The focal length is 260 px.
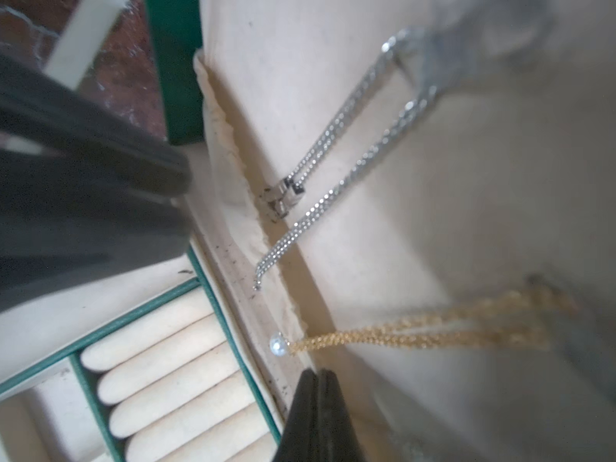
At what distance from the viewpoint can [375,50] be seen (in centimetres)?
5.1

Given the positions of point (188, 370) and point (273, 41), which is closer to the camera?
point (273, 41)

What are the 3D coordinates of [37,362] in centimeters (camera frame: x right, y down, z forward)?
(-12.7, 5.7, 12.6)

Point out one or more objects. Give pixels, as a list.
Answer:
- gold chain (395, 336)
- pearl (277, 345)

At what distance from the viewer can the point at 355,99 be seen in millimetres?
59

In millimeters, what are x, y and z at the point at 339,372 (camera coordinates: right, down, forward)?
(12, 49, 96)

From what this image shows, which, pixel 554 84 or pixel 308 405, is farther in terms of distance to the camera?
pixel 308 405

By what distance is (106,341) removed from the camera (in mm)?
128

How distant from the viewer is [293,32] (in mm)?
65

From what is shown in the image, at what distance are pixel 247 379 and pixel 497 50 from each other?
5.42 inches

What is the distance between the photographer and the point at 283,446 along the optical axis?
62 mm

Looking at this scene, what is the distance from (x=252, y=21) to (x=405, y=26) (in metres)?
0.05

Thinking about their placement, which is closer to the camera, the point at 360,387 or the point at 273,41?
the point at 273,41

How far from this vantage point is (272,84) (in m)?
0.08

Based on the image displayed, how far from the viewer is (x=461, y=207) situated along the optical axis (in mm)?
48

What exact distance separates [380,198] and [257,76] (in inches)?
2.12

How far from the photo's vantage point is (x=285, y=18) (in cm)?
6.6

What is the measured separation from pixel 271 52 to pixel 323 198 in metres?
0.04
